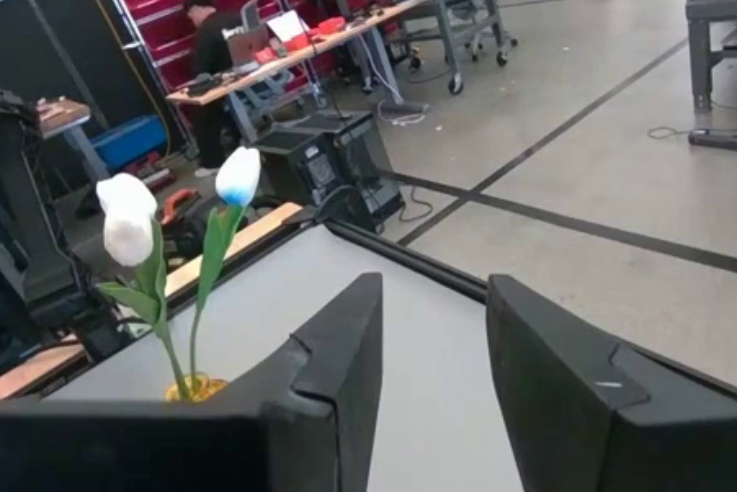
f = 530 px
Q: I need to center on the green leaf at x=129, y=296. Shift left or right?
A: The green leaf at x=129, y=296? left.
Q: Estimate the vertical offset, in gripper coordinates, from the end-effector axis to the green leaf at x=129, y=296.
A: You'd move 14.4 centimeters down.
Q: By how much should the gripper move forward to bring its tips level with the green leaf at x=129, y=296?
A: Estimated 23.7 centimeters.
